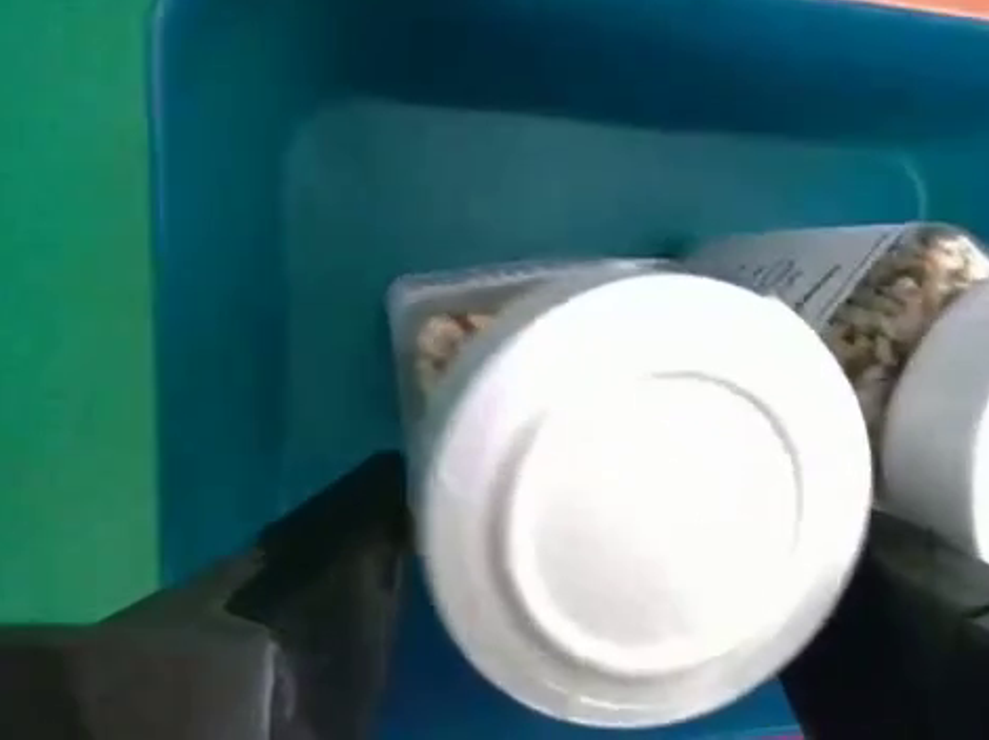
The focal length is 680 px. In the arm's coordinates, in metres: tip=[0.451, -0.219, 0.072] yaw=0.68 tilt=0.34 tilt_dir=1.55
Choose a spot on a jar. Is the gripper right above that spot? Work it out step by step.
Jar: at (640, 490)
Spot straight below the gripper: (575, 482)
Offset right in the picture ≈ -0.008 m (measured parallel to the ground, though from here the point appears right of the landing spot)
Offset up in the picture ≈ 0.012 m
Picture right, in the arm's axes = (cos(yaw), sin(yaw)) = (cos(0.68), sin(0.68)) = (0.778, 0.629)
Picture up, in the arm's axes = (-sin(yaw), cos(yaw)) = (-0.629, 0.778)
Move = offset right × picture right + offset up × picture up = -0.008 × (0.778, 0.629) + 0.012 × (-0.629, 0.778) = (-0.014, 0.004) m
Target = tip + move = (0.451, -0.219) + (-0.014, 0.004) = (0.437, -0.215) m
Distance to move = √((-0.014)² + 0.004²) = 0.015 m
Lined up (within 0.02 m)? 0.015 < 0.02, so yes
